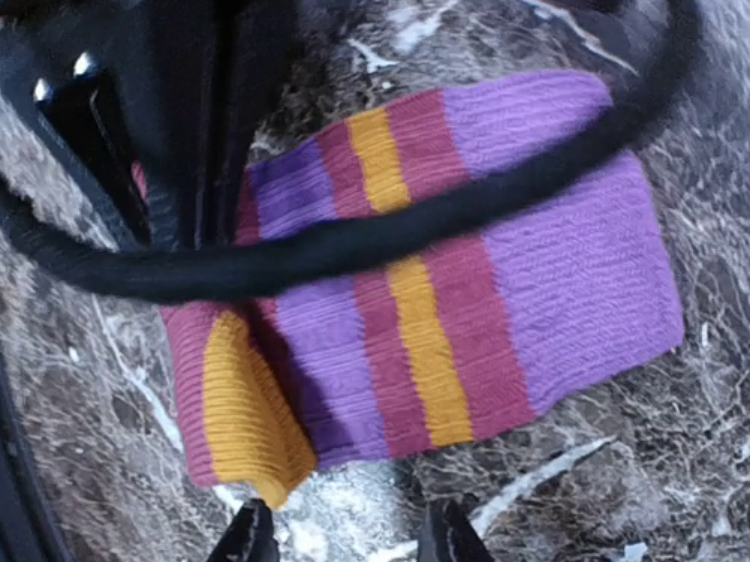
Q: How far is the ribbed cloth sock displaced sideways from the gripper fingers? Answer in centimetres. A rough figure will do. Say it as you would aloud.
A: right: two centimetres
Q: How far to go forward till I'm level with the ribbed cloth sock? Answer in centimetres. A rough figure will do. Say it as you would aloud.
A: five centimetres
